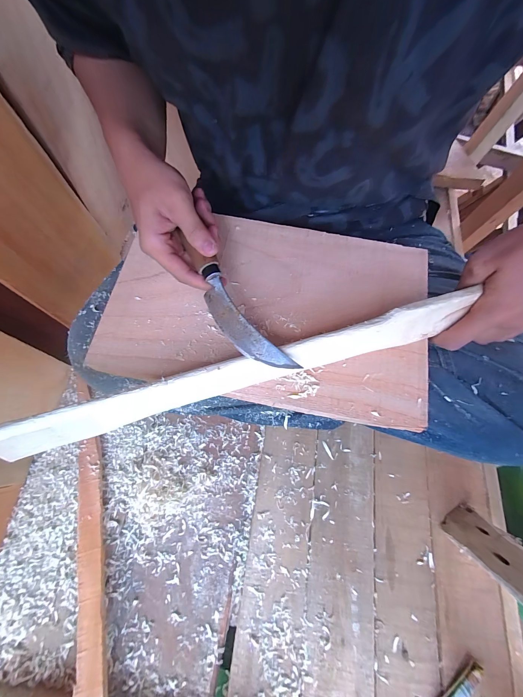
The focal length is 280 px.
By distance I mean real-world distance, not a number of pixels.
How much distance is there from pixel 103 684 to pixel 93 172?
0.676m

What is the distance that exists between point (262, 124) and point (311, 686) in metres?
0.621

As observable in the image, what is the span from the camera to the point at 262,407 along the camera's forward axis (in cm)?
38.3

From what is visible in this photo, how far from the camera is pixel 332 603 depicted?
386mm

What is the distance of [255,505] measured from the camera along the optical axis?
0.420 m

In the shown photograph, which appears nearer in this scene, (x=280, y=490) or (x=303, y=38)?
(x=303, y=38)

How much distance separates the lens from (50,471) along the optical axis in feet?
1.327

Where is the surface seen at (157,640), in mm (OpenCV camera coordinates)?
(-133, 370, 359)

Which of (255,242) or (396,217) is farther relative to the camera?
(396,217)

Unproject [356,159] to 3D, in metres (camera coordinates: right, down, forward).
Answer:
(0.084, -0.171, 0.252)

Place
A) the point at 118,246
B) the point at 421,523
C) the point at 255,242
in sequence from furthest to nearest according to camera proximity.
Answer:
the point at 118,246
the point at 421,523
the point at 255,242

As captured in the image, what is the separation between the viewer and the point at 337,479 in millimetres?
445

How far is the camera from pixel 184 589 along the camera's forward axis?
382mm

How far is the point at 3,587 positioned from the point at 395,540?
1.742ft

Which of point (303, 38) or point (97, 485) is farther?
point (97, 485)

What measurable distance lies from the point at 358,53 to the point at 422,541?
55.2 cm

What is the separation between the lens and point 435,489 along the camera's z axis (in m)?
0.445

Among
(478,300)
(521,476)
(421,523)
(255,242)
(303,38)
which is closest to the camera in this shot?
(303,38)

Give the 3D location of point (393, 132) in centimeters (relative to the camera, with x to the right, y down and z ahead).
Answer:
(10.0, -16.6, 21.5)

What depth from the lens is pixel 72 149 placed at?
15.31 inches

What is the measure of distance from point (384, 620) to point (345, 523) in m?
0.116

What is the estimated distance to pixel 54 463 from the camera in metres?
0.409

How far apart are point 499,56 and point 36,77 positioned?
1.525 ft
